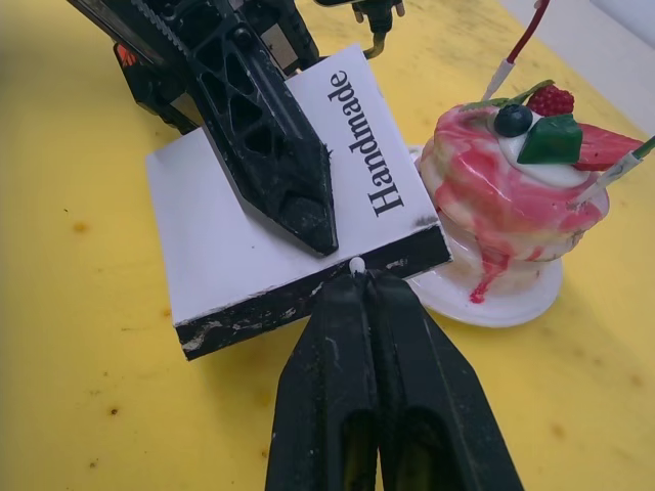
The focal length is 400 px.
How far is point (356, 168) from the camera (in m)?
0.12
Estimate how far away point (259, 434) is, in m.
0.14
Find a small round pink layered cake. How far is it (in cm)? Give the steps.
Pixel: (508, 217)
Endpoints: (434, 137), (554, 258)
Size in the image = √((554 − 434)² + (258 − 137)²) = 170 px
Physical size ≈ 7.3 cm
Depth = focal length × physical size / size in the image = 400 × 7.3 / 170 = 17.2 cm
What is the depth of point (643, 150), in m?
0.14
